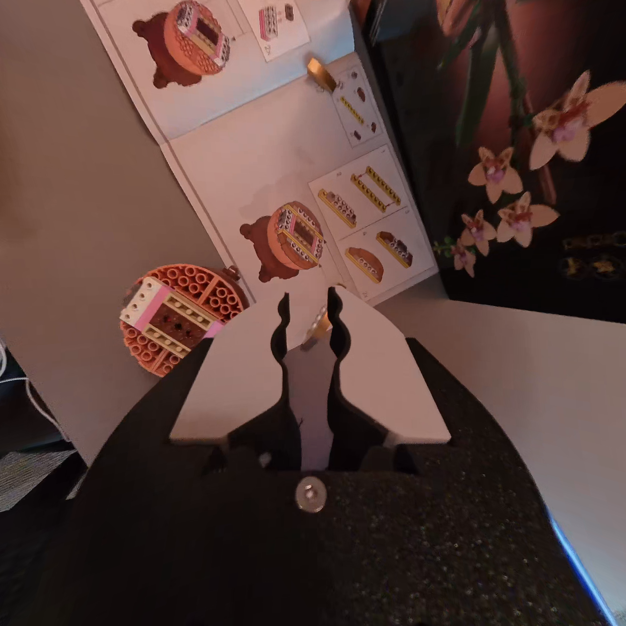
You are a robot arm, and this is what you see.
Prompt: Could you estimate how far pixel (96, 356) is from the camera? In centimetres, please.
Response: The camera depth at pixel (96, 356) is 22.4 cm.

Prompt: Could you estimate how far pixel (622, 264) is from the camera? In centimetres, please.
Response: The camera depth at pixel (622, 264) is 11.2 cm.

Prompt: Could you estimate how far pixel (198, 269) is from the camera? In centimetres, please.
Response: The camera depth at pixel (198, 269) is 17.6 cm.

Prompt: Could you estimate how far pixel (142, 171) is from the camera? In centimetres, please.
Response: The camera depth at pixel (142, 171) is 20.9 cm.

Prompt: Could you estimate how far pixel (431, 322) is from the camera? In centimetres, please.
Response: The camera depth at pixel (431, 322) is 25.7 cm.

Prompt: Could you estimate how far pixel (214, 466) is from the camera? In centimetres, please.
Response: The camera depth at pixel (214, 466) is 6.2 cm.

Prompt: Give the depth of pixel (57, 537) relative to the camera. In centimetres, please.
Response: The picture puts pixel (57, 537) at a depth of 24.5 cm.

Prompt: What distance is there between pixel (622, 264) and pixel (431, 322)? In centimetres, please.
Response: A straight line from pixel (622, 264) to pixel (431, 322) would be 14.8 cm long.

